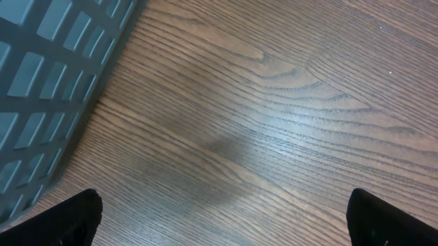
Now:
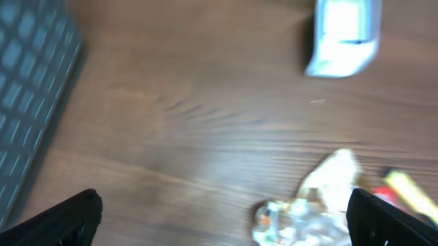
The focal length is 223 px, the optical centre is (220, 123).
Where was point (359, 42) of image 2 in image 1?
out of view
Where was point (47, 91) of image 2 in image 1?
[109, 14]
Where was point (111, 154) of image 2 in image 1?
[181, 124]
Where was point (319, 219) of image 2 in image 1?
out of view
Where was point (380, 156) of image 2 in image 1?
out of view
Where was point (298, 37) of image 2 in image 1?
out of view
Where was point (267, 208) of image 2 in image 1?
out of view
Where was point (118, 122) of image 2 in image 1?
[198, 79]
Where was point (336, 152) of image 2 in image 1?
out of view
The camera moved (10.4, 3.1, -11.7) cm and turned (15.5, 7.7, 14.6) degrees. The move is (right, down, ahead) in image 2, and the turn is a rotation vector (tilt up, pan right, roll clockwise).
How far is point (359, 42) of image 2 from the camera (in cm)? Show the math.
Same point in image 1: out of view, so can't triangulate
Depth ~ 36.7 cm
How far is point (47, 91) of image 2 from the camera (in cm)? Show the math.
Same point in image 1: (109, 14)
Lens distortion: small
Corrected for the turn = (109, 14) rotated by (-15.5, -7.7, -14.6) degrees = (62, 109)
Shift in y = 109 - 91 = 18 px
Pixels from centre = 109 - 123 = -14 px
Depth = (focal length * move down - pixels from centre * move ahead) / shift = (223 * 3.1 - (-14) * (-11.7)) / 18 = (691.3 - 163.8) / 18 = 527.5 / 18 = 29.3 cm
